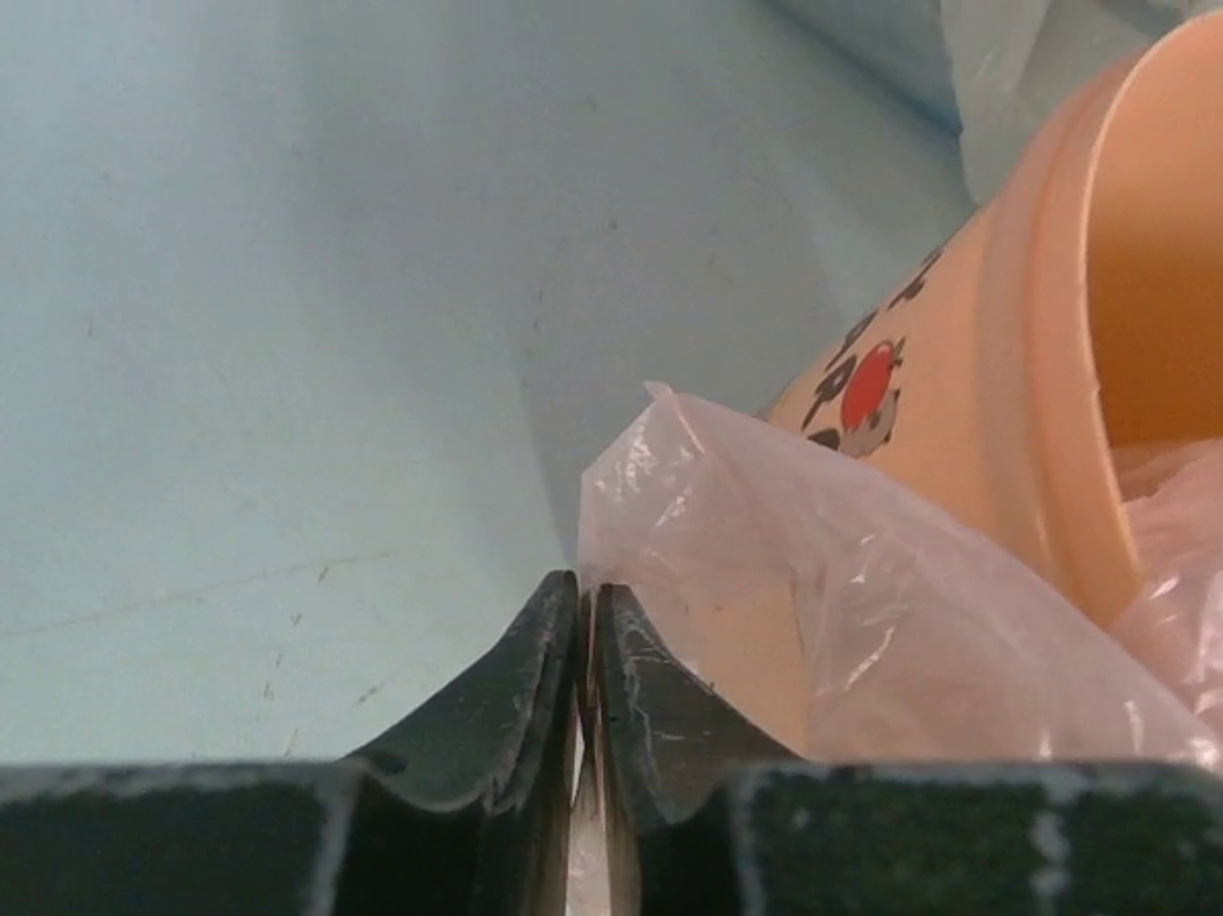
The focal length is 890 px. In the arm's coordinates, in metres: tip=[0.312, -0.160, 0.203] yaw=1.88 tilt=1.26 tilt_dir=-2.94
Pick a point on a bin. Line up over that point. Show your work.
Bin: at (1197, 248)
Where the gripper would land: (415, 728)
Error right in the image ≈ 0.201 m
Error up in the image ≈ 0.128 m
Image right, in the arm's axes = (cos(yaw), sin(yaw)) = (cos(1.88), sin(1.88)) = (-0.304, 0.953)
Image up, in the arm's axes = (-sin(yaw), cos(yaw)) = (-0.953, -0.304)
Move = error right × image right + error up × image up = 0.201 × (-0.304, 0.953) + 0.128 × (-0.953, -0.304) = (-0.183, 0.153) m
New position = tip + move = (0.312, -0.160) + (-0.183, 0.153) = (0.129, -0.007) m
Length of the move = √((-0.183)² + 0.153²) = 0.239 m
Lined up already (within 0.02 m)? 0.239 ≥ 0.02, so no
